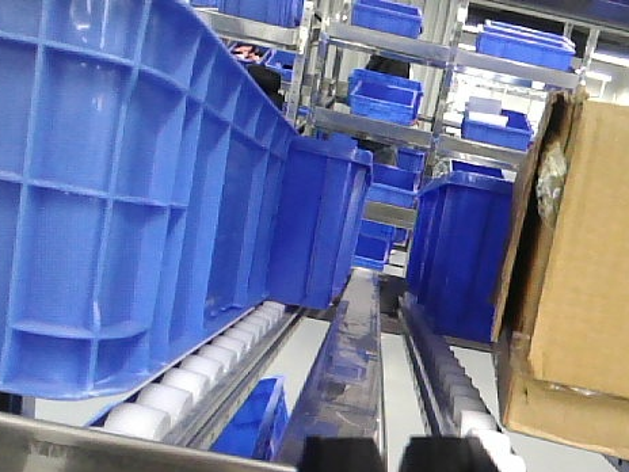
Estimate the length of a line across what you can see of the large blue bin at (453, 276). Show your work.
Physical size ≈ 17.3 cm
Edge pixels: (444, 334), (470, 174)
Apparent size = √((470 - 444)² + (334 - 174)²) = 162 px
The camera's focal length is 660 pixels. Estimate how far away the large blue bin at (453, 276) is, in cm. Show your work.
Distance = focal length · physical size / apparent size = 660 · 17.3 / 162 = 70.5 cm
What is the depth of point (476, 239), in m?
0.71
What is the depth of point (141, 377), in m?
0.30
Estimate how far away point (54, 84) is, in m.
0.25
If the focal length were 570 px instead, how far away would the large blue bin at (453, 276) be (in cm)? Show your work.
Distance = focal length · physical size / apparent size = 570 · 17.3 / 162 = 60.9 cm
